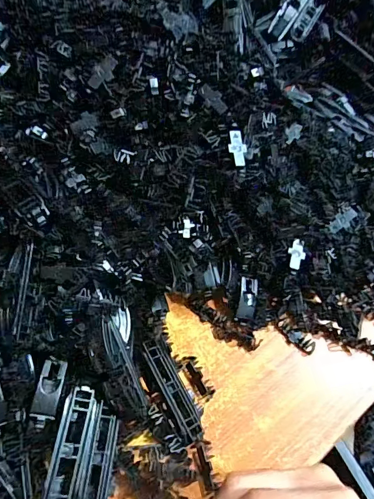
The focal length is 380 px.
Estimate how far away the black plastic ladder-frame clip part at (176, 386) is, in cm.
26.8
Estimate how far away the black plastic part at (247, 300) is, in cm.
30.9
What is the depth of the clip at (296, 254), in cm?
30.3
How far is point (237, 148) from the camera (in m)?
0.272
